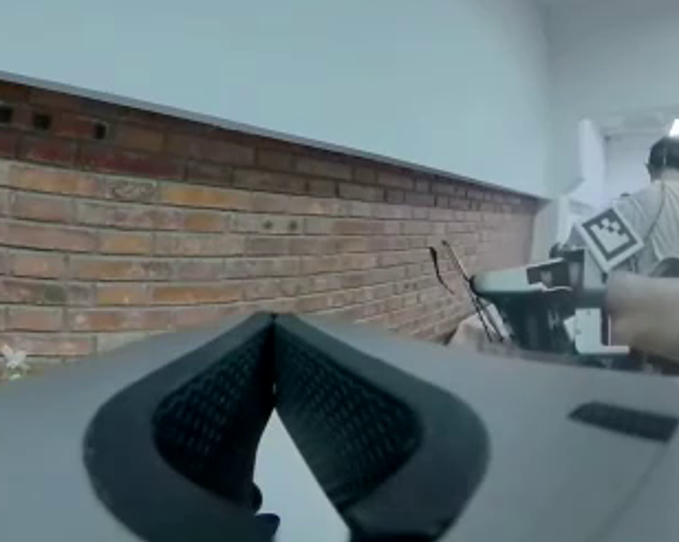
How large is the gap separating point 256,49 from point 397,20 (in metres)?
0.59

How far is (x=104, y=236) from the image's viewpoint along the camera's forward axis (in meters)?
0.59

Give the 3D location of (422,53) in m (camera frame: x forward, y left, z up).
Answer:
(1.000, -0.325, 0.722)

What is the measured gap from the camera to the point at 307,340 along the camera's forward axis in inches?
4.02

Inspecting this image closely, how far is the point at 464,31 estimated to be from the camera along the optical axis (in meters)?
1.21

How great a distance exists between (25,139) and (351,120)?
772 millimetres

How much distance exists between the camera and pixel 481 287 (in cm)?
40.6

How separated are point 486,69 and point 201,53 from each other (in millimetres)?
1444

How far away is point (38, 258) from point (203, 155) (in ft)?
1.42

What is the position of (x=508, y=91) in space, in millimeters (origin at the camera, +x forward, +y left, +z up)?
(1635, -988, 912)

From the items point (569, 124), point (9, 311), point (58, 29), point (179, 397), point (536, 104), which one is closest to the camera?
point (179, 397)

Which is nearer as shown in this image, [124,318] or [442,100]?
[124,318]

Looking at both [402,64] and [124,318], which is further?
[402,64]

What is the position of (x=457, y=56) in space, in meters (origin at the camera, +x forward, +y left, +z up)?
(1.179, -0.532, 0.833)

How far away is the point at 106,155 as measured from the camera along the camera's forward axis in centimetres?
54.3

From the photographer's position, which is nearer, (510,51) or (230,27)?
(230,27)

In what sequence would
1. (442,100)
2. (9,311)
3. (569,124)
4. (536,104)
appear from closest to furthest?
(9,311), (442,100), (536,104), (569,124)

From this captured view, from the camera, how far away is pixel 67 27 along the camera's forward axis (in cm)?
31.7

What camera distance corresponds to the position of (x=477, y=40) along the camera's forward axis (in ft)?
4.29

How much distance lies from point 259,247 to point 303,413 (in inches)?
31.43

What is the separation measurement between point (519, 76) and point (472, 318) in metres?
1.44

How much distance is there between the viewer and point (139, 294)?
681 millimetres

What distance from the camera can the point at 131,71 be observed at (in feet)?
1.38
